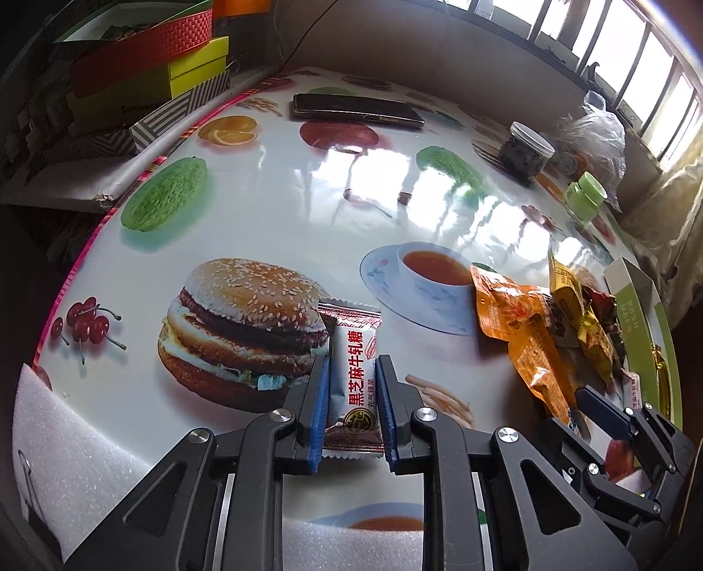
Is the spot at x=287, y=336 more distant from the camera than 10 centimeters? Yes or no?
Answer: Yes.
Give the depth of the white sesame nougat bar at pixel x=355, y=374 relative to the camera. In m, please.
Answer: Maybe 0.111 meters.
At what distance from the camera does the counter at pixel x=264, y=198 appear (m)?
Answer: Depth: 0.180 meters.
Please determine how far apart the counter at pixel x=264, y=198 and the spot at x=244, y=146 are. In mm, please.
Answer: That's roughly 85 millimeters.
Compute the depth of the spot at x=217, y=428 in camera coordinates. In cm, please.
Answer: 10.6 centimeters, roughly.
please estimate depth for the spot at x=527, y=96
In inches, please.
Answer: I'd say 14.3 inches.
